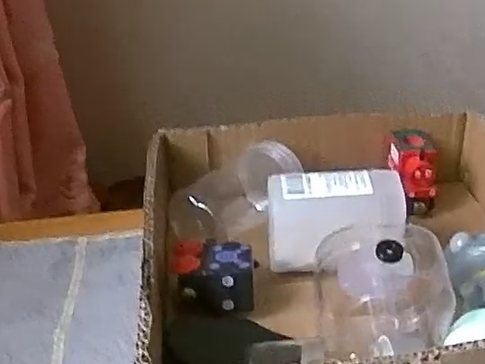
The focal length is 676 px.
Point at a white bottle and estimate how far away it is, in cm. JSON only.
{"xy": [336, 208], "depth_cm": 40.0}
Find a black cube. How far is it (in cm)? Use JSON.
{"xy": [216, 270], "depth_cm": 39.3}
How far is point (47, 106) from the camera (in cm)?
82.1
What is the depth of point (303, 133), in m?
0.495
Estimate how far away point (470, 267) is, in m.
0.381
